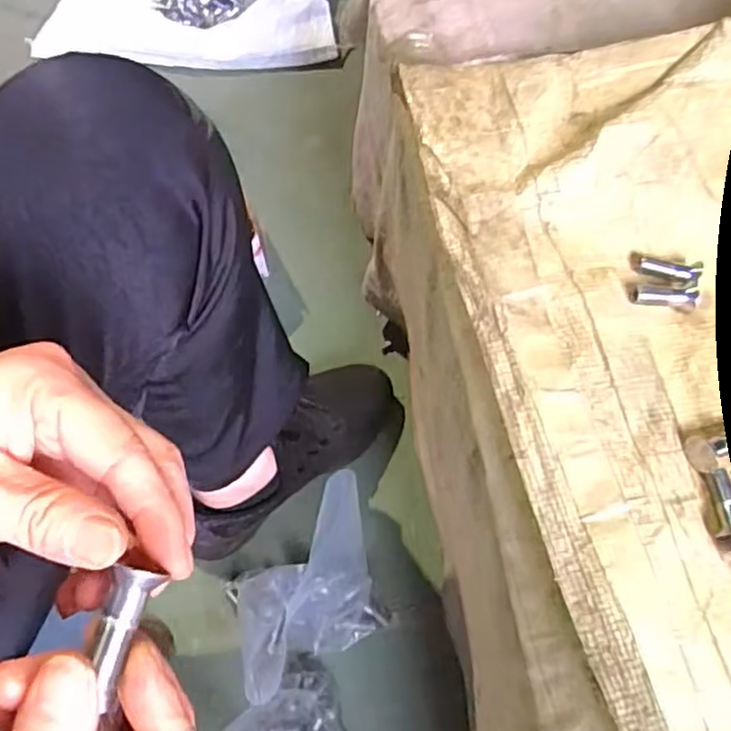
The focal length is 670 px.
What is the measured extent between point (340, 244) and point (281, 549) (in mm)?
394

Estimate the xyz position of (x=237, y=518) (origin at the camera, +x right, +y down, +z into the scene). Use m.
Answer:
(-0.110, 0.131, 0.575)

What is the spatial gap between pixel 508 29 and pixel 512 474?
0.329 m

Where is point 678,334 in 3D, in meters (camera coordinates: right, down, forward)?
(0.184, -0.018, 0.393)

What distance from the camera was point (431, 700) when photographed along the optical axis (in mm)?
566

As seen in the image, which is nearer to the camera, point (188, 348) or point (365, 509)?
point (188, 348)

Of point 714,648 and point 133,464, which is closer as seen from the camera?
point 133,464

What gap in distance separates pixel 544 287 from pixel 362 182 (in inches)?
13.44

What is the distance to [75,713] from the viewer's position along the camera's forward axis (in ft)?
0.587

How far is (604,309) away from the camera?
38.0 centimetres

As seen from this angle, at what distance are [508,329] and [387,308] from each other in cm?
31.4

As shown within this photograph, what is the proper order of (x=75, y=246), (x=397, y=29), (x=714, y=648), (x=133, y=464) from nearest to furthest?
(x=133, y=464) < (x=75, y=246) < (x=714, y=648) < (x=397, y=29)

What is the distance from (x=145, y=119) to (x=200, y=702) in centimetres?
47.9

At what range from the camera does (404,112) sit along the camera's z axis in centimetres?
46.7

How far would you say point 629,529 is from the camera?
332 mm

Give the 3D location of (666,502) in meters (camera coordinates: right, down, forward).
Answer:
(0.153, 0.070, 0.341)

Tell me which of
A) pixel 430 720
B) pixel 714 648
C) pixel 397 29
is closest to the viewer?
pixel 714 648

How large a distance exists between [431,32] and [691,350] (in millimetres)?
286

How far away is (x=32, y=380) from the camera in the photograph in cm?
20.4

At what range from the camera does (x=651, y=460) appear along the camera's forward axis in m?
0.349

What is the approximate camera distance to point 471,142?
41.7 centimetres

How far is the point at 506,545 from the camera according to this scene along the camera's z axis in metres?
0.368

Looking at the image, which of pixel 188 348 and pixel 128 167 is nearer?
pixel 128 167
